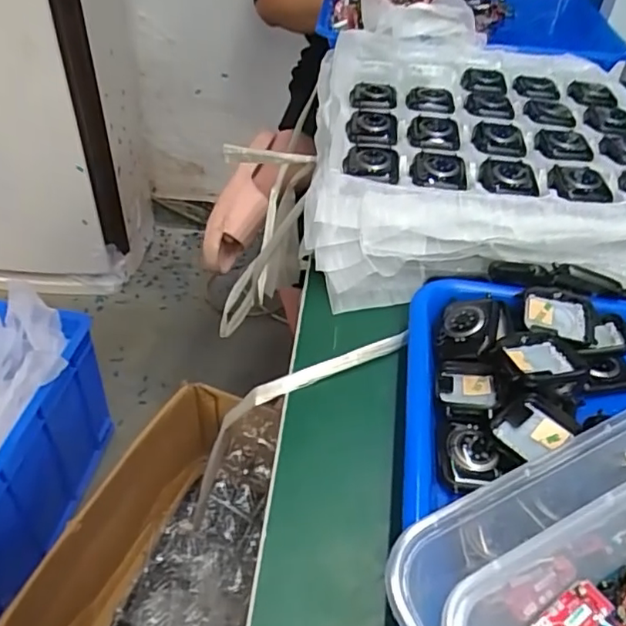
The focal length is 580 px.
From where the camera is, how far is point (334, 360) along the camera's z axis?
0.35 metres

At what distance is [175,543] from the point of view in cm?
91.2

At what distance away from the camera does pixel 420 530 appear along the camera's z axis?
19.3 centimetres

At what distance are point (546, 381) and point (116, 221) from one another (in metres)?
1.28

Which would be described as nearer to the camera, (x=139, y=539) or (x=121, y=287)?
(x=139, y=539)

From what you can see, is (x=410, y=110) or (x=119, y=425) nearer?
(x=410, y=110)

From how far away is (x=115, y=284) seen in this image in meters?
1.46

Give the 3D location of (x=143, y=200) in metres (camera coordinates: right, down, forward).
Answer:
(-0.468, -0.313, 1.611)

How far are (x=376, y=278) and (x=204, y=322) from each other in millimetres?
1053

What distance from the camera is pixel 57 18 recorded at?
47.04 inches

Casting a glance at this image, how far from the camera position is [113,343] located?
4.543 ft

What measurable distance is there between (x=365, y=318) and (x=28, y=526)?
0.74m

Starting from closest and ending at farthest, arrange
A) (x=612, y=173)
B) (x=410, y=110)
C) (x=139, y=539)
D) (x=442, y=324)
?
1. (x=442, y=324)
2. (x=612, y=173)
3. (x=410, y=110)
4. (x=139, y=539)

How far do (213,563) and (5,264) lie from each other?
0.93 m

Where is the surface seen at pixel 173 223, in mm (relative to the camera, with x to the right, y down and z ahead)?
(-407, -259, 1692)

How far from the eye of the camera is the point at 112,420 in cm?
115.5

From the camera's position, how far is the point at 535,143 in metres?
0.43

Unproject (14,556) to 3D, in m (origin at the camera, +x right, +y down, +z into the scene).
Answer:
(-0.431, 0.351, 0.839)

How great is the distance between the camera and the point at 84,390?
1041mm

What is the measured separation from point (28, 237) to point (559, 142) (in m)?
1.28

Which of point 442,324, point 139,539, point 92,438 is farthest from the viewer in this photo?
point 92,438

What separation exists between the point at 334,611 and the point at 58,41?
1.29 metres
